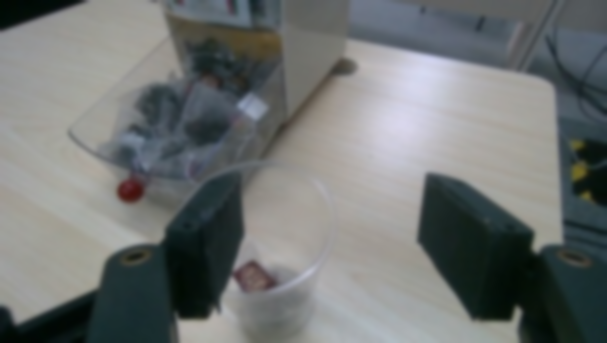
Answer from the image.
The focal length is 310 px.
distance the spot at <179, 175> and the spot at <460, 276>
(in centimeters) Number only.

18.1

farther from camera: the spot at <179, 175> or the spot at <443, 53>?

spot at <443, 53>

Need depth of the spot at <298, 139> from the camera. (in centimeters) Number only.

30.9

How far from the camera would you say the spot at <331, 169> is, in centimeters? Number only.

28.1

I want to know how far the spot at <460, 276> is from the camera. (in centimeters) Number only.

7.9

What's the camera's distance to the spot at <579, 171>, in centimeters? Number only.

110.9

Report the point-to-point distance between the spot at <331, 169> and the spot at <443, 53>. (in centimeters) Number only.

178.8

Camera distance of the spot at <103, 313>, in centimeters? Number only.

4.9

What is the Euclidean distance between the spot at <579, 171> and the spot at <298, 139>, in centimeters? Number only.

128.1

